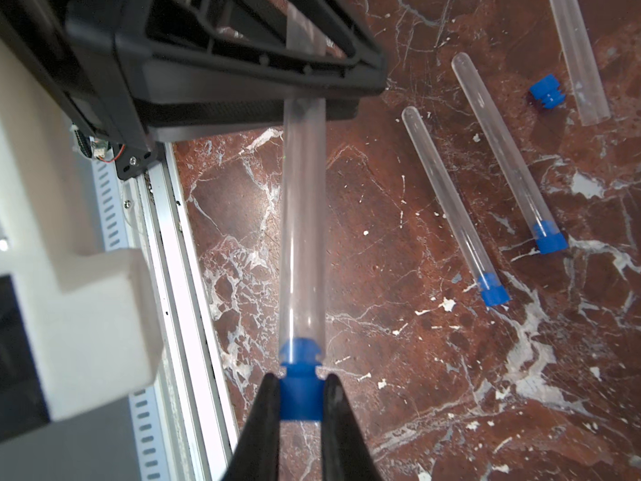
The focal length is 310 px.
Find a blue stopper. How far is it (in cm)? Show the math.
Position in the image: (300, 383)
Edges: (282, 379), (320, 379)
Apparent size = 320 − 282 = 38 px
True size ≈ 1.2 cm
Depth = focal length × true size ÷ apparent size = 310 × 1.2 ÷ 38 = 9.8 cm
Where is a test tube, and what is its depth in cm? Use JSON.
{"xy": [493, 291], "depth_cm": 22.2}
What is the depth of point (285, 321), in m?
0.10
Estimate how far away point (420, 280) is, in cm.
25.2
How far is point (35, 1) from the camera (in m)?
0.06
